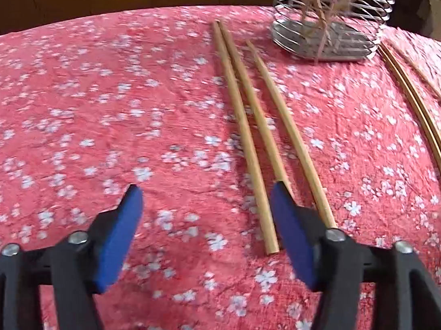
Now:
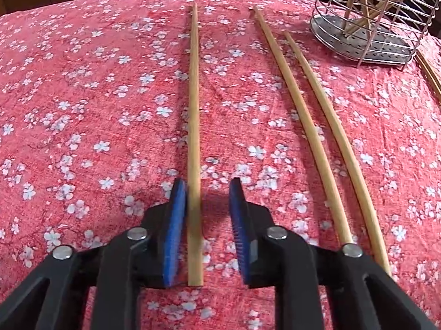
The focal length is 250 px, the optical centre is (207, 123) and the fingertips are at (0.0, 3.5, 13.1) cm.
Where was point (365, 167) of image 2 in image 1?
[315, 150]
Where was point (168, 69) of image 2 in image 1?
[141, 78]
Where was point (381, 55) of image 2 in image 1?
[340, 51]
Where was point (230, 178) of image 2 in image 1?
[189, 162]
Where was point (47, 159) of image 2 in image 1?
[42, 155]
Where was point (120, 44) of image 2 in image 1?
[102, 59]
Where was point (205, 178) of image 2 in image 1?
[169, 162]
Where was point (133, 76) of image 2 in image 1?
[113, 86]
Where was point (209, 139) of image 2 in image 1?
[173, 131]
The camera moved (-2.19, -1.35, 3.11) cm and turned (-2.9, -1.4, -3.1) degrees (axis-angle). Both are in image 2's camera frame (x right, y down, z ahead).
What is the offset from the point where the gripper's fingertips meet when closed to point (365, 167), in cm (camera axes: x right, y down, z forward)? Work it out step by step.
Match in image 1: (315, 150)
Lens distortion: too large to triangulate
Estimated depth ~ 14.1 cm
Right of the camera ~ 10.6 cm
Down from the camera ~ 2.9 cm
Offset = (right, down, depth) - fingertips = (10.6, 2.9, 14.1) - (0.0, 3.5, 13.1) = (10.6, -0.6, 1.0) cm
Between the fingers? no
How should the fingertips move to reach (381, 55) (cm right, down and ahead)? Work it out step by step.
Match in image 1: (340, 51)
Lens distortion: too large to triangulate
Estimated depth ~ 21.3 cm
Right of the camera ~ 18.7 cm
Down from the camera ~ -7.4 cm
Offset = (right, down, depth) - fingertips = (18.7, -7.4, 21.3) - (0.0, 3.5, 13.1) = (18.7, -10.9, 8.2) cm
Between the fingers? no
